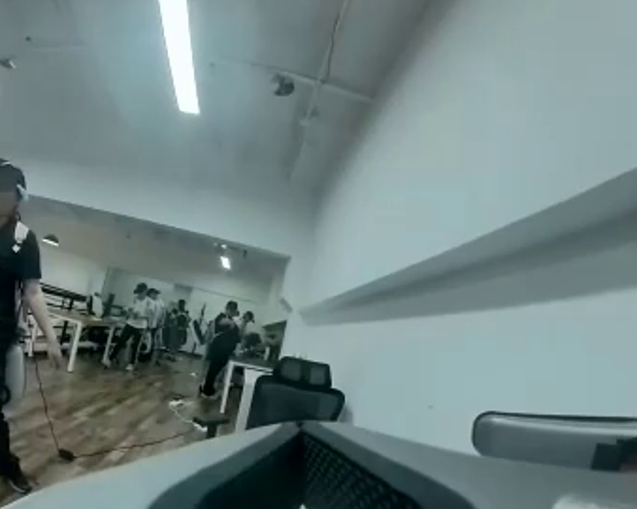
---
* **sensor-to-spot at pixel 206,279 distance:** 4.63 metres
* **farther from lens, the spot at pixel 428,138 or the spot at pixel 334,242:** the spot at pixel 334,242
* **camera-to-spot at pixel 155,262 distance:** 4.43 metres
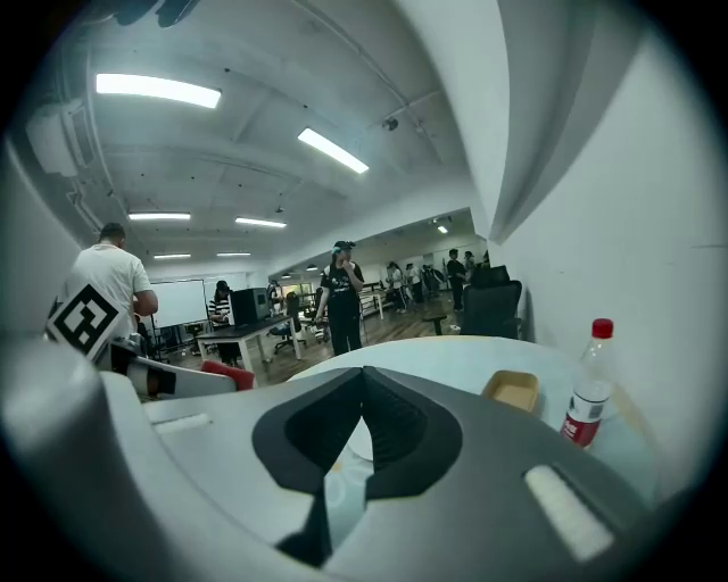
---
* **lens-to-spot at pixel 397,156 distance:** 2.54 metres
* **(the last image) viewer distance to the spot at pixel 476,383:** 0.40 metres
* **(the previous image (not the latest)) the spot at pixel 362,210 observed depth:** 1.82 metres
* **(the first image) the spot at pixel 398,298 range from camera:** 1.40 metres
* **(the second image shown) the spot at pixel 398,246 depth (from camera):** 5.26 metres
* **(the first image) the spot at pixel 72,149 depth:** 2.94 metres
